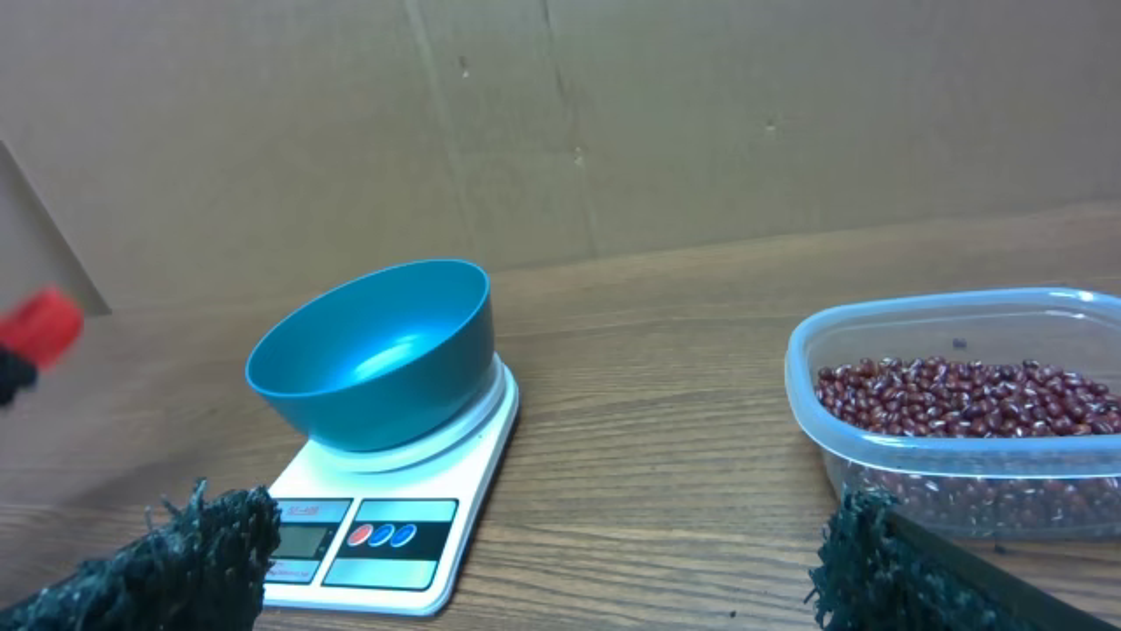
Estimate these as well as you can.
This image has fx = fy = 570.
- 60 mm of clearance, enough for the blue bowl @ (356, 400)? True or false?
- false
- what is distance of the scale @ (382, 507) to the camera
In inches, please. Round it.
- 13 in
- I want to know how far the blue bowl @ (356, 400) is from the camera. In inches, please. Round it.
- 13 in
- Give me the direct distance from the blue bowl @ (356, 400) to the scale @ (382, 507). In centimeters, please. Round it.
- 7 cm
